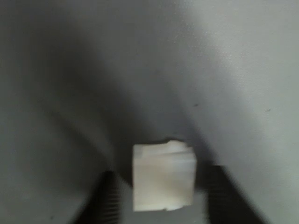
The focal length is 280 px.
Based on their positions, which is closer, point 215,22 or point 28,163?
point 215,22

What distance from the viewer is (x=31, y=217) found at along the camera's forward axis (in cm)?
13.2

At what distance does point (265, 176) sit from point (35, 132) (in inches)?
3.86

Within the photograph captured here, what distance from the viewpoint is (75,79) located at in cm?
10.3

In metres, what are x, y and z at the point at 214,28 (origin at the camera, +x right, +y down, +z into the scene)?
(0.022, -0.028, 0.097)

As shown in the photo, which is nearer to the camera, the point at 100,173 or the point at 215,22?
the point at 215,22

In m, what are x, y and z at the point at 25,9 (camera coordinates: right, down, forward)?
(-0.040, -0.033, 0.093)

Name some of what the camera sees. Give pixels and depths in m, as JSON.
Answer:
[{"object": "tiny white plastic terminal block", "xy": [163, 176], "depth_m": 0.110}]

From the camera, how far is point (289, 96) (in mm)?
108

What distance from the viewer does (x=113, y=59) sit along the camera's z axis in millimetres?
101

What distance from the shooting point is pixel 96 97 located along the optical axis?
107mm

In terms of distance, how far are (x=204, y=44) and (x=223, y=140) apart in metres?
0.04

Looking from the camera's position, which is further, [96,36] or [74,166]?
[74,166]

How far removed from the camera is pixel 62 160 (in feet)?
0.39

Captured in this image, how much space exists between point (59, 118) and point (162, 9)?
56 mm

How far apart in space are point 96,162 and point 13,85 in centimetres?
4.4

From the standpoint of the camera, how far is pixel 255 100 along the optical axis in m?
0.11

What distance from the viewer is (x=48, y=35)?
9.7cm
